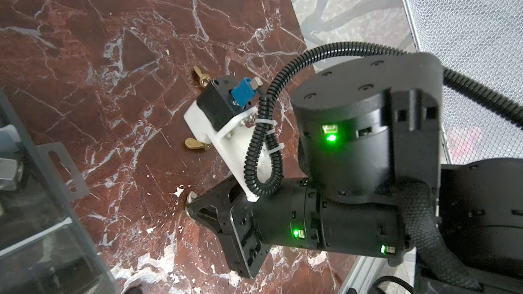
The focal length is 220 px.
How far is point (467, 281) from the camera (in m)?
0.102
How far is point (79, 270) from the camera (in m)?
0.194
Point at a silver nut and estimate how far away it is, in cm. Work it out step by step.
Pixel: (7, 169)
Edges: (5, 190), (7, 158)
Apparent size = sqrt((7 - 5)**2 + (190 - 158)**2) = 32 px
Real size ~ 2.2 cm
Distance = focal length * real size / apparent size = 220 * 2.2 / 32 = 15.1 cm
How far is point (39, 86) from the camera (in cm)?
19.4
